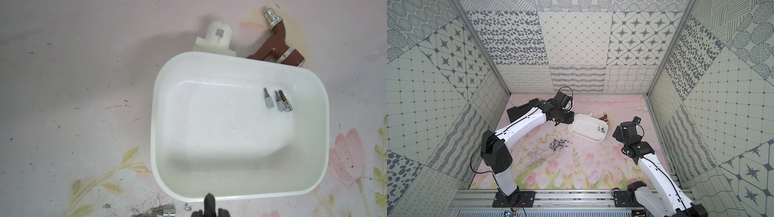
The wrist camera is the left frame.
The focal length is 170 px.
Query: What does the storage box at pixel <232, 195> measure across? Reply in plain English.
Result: Edge to edge, the storage box at pixel <232, 195> spans 16.3 cm.
